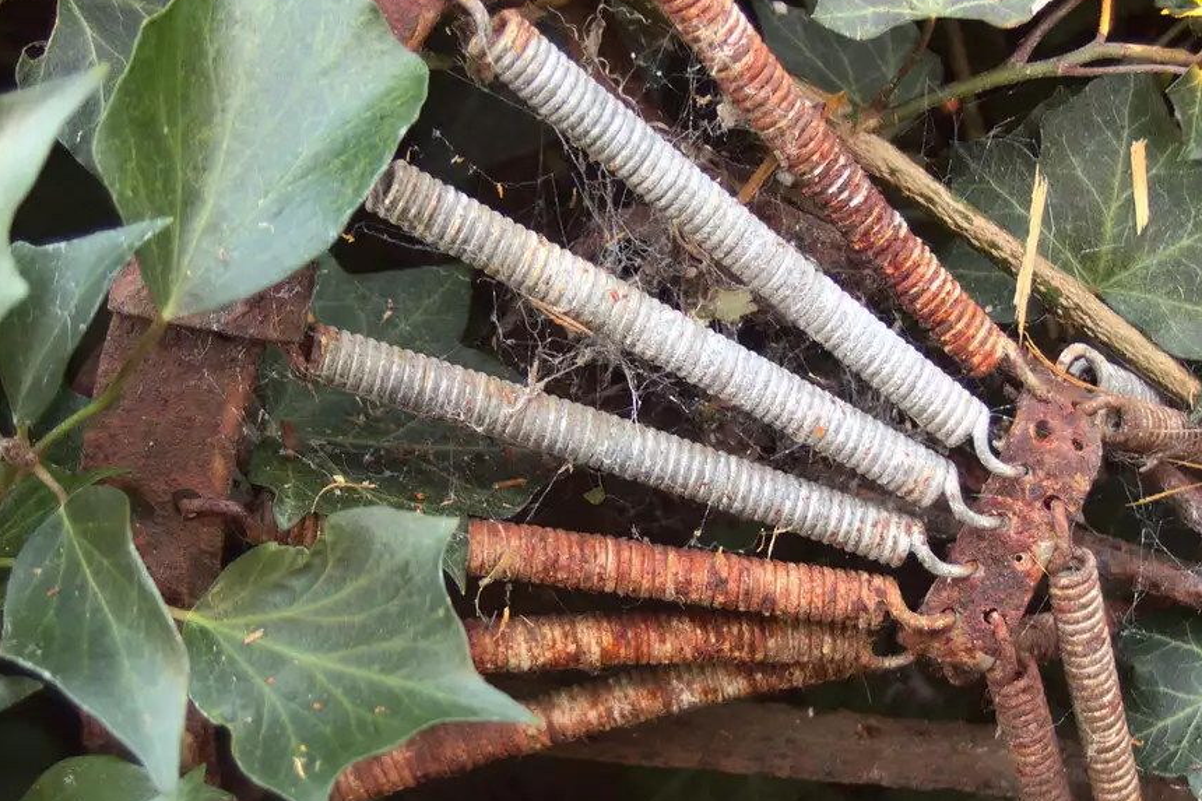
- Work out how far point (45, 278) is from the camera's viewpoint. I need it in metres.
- 0.417 metres
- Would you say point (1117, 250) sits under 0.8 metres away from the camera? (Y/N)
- Y
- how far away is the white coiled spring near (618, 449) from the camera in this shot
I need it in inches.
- 18.5 inches
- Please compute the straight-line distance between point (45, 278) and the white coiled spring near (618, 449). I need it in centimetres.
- 11.9 centimetres
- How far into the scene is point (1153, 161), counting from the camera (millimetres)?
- 536 millimetres
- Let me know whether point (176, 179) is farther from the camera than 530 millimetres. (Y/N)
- N
